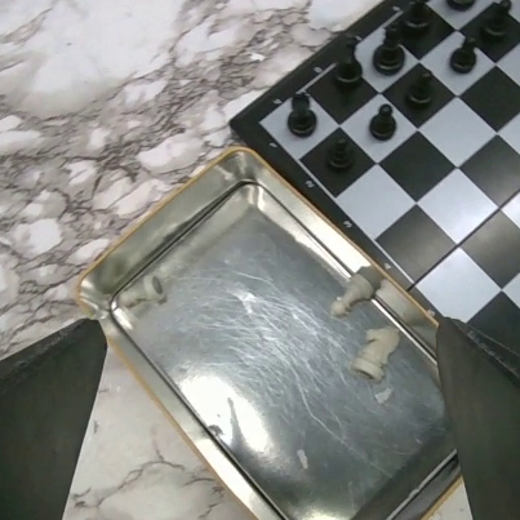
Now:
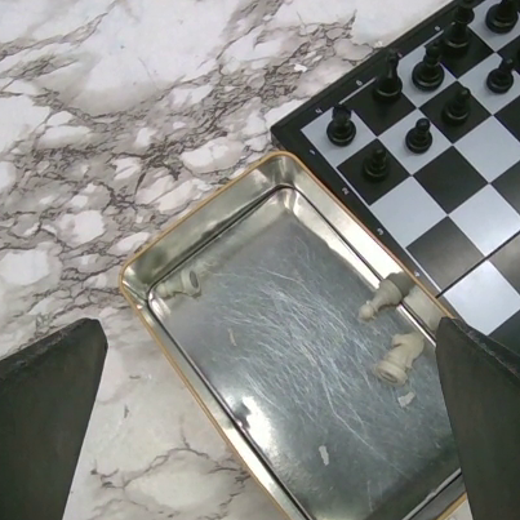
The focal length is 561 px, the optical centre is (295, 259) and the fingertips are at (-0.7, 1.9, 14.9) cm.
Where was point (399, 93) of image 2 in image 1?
[360, 79]
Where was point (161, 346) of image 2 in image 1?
[123, 358]
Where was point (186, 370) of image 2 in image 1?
[153, 382]
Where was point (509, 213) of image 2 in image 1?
[478, 197]
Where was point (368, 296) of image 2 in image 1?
[339, 291]
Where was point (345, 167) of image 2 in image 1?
[308, 159]
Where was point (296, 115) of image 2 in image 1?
[254, 107]
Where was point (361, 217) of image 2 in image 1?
[327, 211]
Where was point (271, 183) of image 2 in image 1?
[233, 180]
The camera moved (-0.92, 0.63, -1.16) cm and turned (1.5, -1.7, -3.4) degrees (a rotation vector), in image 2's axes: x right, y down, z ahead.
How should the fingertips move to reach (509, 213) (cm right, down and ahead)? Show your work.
Same point in image 1: (478, 197)
Lens distortion: small, but the point shifts too little to triangulate reliably
Estimated depth ≈ 31.5 cm
Right of the camera = (x - centre x) × depth / focal length = (509 - 295) × 31.5 / 561 = 12.0 cm
Down from the camera = (y - centre y) × depth / focal length = (213 - 259) × 31.5 / 561 = -2.6 cm
From the fingertips = (right, down, depth) - fingertips = (12.0, -2.6, 31.5) - (-0.7, 1.9, 14.9) = (12.7, -4.5, 16.6) cm
Between the fingers? no
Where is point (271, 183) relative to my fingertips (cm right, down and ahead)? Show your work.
Same point in image 1: (233, 180)
Lens distortion: small
With the camera's turn undone = (233, 180) rotated by (-1.5, 1.7, 3.4) degrees = (254, 192)
Shift in x = 254 - 271 = -17 px
Pixels from centre = 254 - 295 = -41 px
Depth = (focal length × move right - pixels from centre × move ahead) / shift = (561 × (-0.92) - (-41) × (-1.16)) / (-17) = (-516.12 - 47.56) / (-17) = -563.68 / (-17) = 33.2 cm
Right of the camera = (x - centre x) × depth / focal length = (271 - 295) × 33.2 / 561 = -1.4 cm
Down from the camera = (y - centre y) × depth / focal length = (183 - 259) × 33.2 / 561 = -4.5 cm
From the fingertips = (right, down, depth) - fingertips = (-1.4, -4.5, 33.2) - (-0.7, 1.9, 14.9) = (-0.7, -6.4, 18.3) cm
Between the fingers? no
